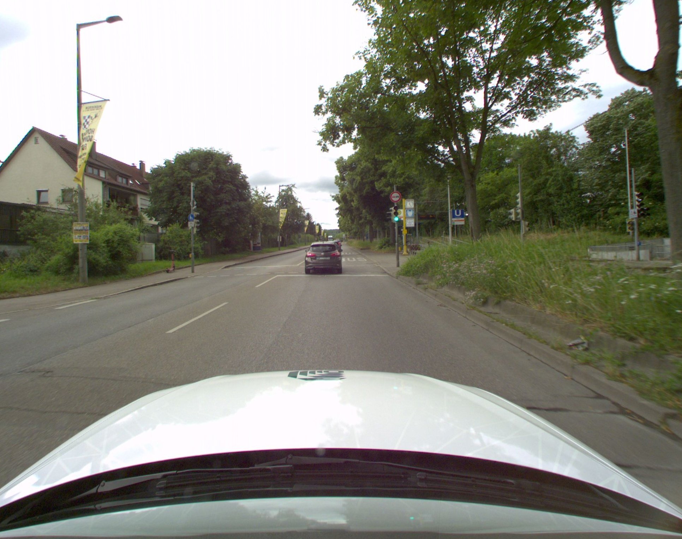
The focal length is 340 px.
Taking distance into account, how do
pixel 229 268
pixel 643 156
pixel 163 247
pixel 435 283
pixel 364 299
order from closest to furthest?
1. pixel 364 299
2. pixel 435 283
3. pixel 229 268
4. pixel 163 247
5. pixel 643 156

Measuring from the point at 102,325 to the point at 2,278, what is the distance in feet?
29.8

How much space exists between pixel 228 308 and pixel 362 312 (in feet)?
10.2

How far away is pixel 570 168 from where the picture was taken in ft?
98.8

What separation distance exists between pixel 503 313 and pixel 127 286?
13481 millimetres

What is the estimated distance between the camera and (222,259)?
2906 cm

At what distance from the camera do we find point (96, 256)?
46.3 feet

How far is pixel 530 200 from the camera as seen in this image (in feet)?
121

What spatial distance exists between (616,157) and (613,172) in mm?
2036

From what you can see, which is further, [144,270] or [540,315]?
[144,270]

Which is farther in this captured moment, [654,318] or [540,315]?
[540,315]

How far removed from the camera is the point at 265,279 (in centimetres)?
1406

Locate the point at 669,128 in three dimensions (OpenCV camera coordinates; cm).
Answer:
(492, -212, 548)

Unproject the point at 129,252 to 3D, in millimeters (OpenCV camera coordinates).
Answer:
(-10592, -846, 16142)

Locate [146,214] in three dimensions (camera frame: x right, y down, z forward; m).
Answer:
(-17.37, -4.79, 28.72)

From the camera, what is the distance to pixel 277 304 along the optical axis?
8.43 metres

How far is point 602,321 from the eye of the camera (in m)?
4.39

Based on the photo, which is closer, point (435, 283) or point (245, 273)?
point (435, 283)

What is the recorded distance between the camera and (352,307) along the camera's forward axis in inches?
317

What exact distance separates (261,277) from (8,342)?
9596 mm

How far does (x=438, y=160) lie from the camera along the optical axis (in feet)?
41.8

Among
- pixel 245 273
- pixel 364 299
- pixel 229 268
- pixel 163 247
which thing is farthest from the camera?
pixel 163 247

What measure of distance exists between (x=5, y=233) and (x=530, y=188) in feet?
152
